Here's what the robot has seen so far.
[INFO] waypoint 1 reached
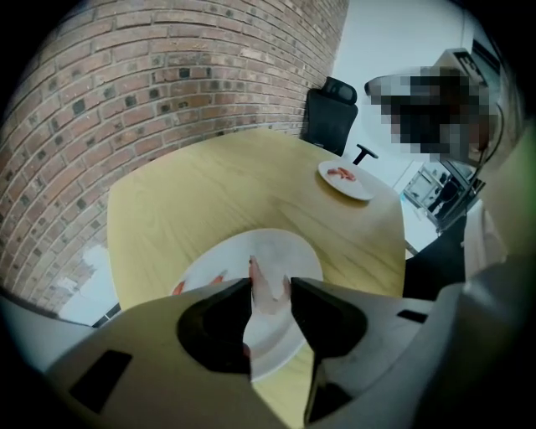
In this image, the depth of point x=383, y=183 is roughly 32.0 centimeters.
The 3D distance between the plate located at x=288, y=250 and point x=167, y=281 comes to 14.5 centimeters.
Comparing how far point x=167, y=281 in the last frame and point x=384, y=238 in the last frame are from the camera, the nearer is point x=167, y=281 in the last frame.
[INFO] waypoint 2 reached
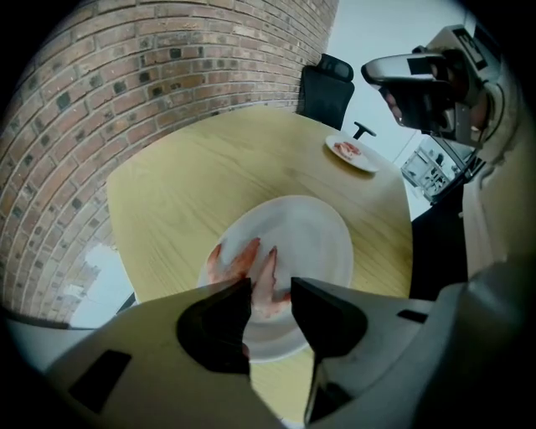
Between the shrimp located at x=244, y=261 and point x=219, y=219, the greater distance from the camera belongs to point x=219, y=219.
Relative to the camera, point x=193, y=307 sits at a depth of 4.6 centimeters.
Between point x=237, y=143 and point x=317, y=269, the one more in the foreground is point x=317, y=269.
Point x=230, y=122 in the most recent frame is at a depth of 30.7 centimeters.
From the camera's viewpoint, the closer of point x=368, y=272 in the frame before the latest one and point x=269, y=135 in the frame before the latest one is point x=368, y=272 in the frame before the latest one.
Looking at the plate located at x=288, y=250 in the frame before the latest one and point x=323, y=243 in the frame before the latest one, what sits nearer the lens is the plate located at x=288, y=250 in the frame before the latest one.
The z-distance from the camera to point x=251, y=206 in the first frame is 19.3 centimeters.
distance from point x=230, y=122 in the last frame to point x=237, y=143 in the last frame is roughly 14.8 centimeters
